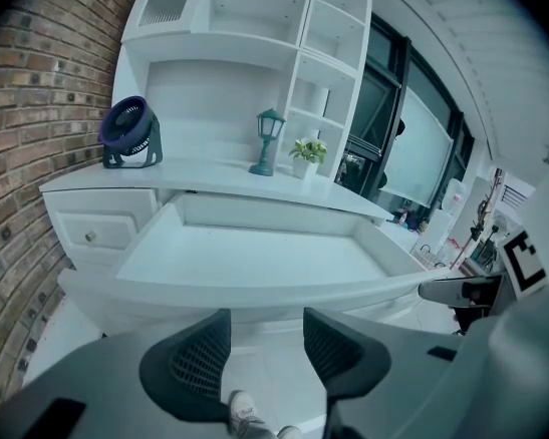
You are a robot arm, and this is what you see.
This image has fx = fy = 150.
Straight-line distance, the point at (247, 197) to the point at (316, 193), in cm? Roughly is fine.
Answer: 16
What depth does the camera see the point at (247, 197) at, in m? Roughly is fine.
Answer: 0.33
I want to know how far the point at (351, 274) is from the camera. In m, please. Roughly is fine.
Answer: 0.32
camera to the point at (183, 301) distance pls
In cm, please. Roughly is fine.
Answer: 9
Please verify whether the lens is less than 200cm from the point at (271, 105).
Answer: yes
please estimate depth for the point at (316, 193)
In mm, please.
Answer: 355
